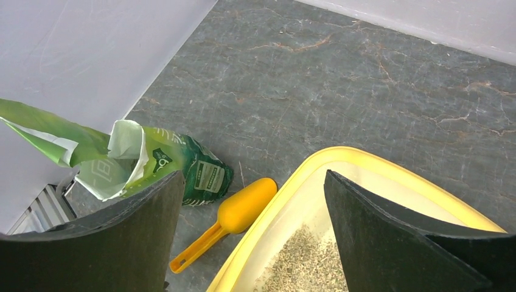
Please report the distance between the fingertips and the green bag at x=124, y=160. A rough figure will do. Spell it out.
twenty-three centimetres
Please report the distance between the fingertips and the scoop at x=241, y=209. A rough figure will do. Spell it out.
thirty centimetres
